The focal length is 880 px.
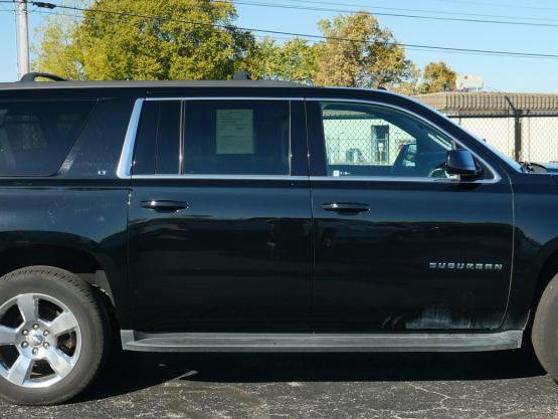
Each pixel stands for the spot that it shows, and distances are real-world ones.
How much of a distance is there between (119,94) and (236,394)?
1.98 meters

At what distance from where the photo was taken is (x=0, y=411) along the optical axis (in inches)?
206

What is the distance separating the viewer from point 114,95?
5.35m

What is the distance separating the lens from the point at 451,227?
5102mm

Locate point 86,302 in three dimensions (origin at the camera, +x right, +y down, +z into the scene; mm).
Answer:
(-1118, 542, 5189)

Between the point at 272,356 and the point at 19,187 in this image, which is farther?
the point at 272,356

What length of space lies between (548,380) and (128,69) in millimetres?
49990

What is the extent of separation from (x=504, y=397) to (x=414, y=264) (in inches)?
39.7

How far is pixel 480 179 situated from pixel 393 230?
0.61 meters

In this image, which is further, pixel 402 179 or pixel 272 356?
pixel 272 356

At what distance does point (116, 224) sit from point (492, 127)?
48.2m

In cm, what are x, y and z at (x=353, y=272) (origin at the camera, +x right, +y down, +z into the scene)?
(43, 36, 509)

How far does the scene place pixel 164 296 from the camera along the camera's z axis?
5.15m

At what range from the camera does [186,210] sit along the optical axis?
5099 mm

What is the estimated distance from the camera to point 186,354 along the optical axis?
672 cm

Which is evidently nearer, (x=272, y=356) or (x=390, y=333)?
(x=390, y=333)

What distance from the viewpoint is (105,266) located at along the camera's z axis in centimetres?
514

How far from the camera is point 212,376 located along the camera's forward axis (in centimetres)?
595

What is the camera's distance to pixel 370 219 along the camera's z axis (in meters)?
5.08

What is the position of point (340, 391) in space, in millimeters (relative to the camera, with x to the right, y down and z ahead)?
(381, 1125, 5513)

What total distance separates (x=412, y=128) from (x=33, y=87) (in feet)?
7.64
